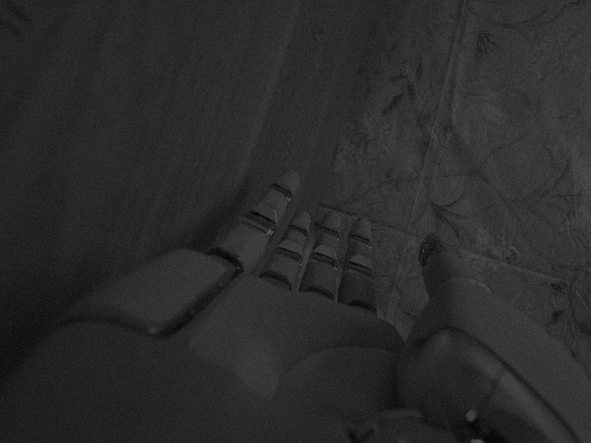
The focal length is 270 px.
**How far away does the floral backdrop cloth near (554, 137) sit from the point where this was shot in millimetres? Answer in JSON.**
{"value_mm": 409}

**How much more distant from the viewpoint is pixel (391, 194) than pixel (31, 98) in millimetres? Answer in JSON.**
{"value_mm": 409}

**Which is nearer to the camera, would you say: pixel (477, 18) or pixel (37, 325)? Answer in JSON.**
{"value": "pixel (37, 325)"}

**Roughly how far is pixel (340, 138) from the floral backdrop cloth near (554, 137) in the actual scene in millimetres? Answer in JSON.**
{"value_mm": 372}

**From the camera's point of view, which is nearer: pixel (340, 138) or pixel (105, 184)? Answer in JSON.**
{"value": "pixel (105, 184)"}

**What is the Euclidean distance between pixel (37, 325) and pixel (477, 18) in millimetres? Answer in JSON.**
{"value_mm": 663}

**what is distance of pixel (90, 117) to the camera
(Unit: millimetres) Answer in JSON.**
{"value_mm": 91}

